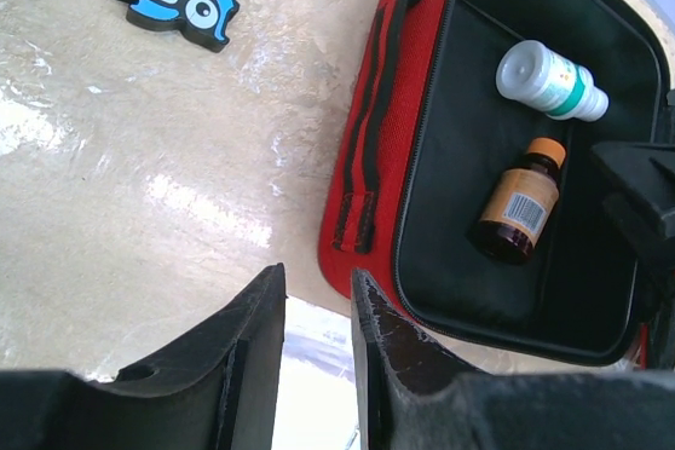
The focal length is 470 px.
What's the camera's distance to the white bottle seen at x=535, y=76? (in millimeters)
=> 349 millimeters.
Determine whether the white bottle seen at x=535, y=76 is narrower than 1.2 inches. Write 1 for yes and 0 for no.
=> 0
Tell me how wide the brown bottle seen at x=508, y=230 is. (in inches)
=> 1.7 inches.
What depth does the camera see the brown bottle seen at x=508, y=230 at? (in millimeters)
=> 338 millimeters.
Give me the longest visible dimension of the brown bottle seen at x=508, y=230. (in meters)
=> 0.102 meters.
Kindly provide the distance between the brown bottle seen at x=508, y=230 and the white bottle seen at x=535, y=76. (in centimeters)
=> 11.7 centimeters.
